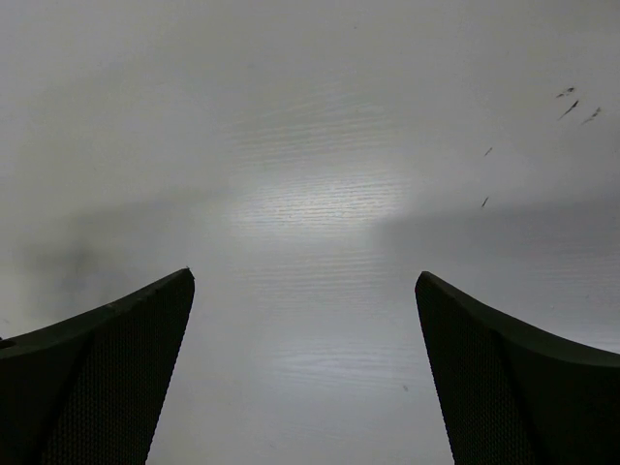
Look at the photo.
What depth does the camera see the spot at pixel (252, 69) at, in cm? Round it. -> I'd estimate 32 cm.
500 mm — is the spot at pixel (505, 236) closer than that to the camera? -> yes
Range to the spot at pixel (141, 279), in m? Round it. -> I'd estimate 0.39 m.
